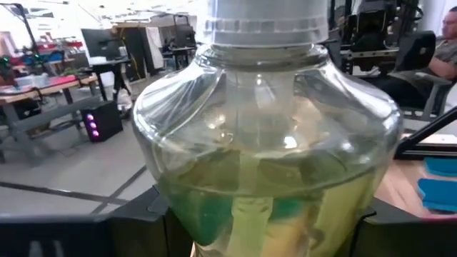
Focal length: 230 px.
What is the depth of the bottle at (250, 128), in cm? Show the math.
Actual size ≈ 6.7 cm
Edge pixels: (133, 128), (401, 128)
Apparent size = 401 - 133 = 268 px
Distance from the camera = focal length * actual size / apparent size = 230 * 6.7 / 268 = 5.8 cm
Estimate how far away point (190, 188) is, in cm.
5.4
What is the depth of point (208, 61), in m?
0.06
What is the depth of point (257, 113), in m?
0.06
